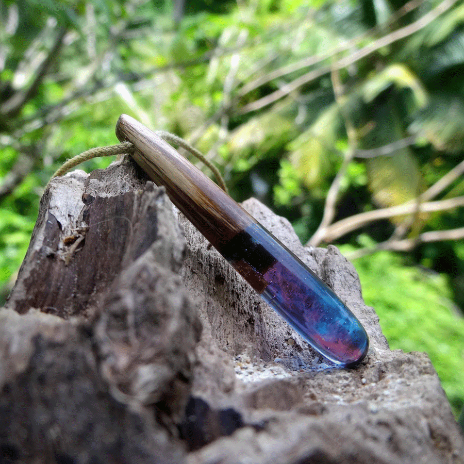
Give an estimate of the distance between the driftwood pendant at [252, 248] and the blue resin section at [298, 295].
0.4 inches
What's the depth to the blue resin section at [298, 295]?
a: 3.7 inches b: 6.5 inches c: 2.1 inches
a: 3.7 inches
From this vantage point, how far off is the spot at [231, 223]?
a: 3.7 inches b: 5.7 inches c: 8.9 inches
a: 3.7 inches
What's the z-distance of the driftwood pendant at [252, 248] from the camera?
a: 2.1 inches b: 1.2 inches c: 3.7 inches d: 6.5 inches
c: 3.7 inches
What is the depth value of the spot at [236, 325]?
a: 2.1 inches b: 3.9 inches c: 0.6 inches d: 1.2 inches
b: 3.9 inches
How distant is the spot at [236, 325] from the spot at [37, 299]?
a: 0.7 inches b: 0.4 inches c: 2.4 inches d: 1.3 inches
d: 1.3 inches
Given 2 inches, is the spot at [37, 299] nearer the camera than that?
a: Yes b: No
b: No
